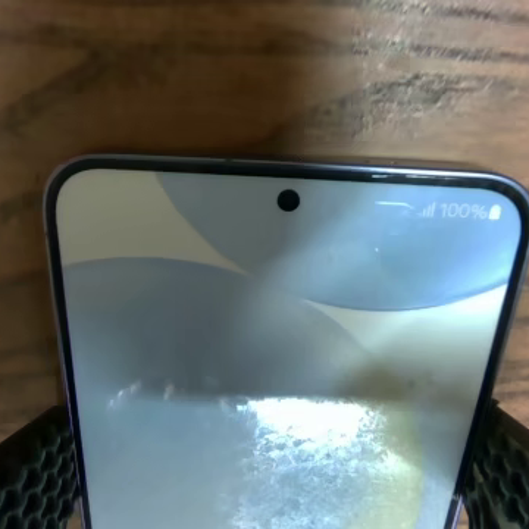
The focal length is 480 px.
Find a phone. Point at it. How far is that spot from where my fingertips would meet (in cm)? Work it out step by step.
Where the fingertips would meet: at (254, 434), depth ≈ 9.5 cm
Phone: at (288, 291), depth ≈ 7.4 cm
Ahead = object depth - fingertip depth = 7.4 - 9.5 = -2.1 cm
Right of the fingertips ≈ 0.5 cm
Down from the fingertips ≈ -3.0 cm
Distance = sqrt(ahead^2 + right^2 + down^2) = sqrt((-2.1)^2 + 0.5^2 + (-3.0)^2) = 3.7 cm
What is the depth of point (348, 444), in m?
0.086
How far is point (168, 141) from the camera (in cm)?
7.7
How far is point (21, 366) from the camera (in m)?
0.093
